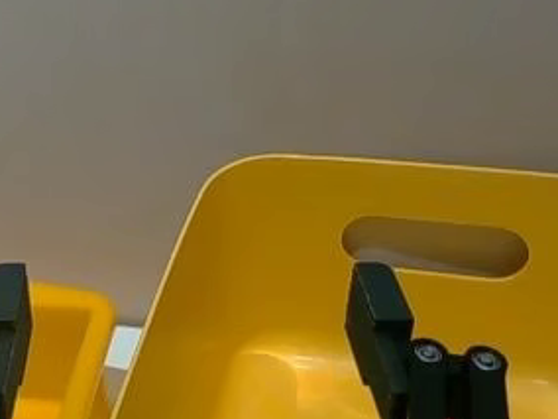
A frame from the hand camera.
Can you see whether pixel (109, 6) or pixel (413, 307) is farther from the camera?
pixel (413, 307)
How far into the scene is pixel (266, 278), counting from the camera? Measure in cm.
38.9 cm
How far does the camera sit from pixel (419, 239)? Measure in cm.
37.8 cm
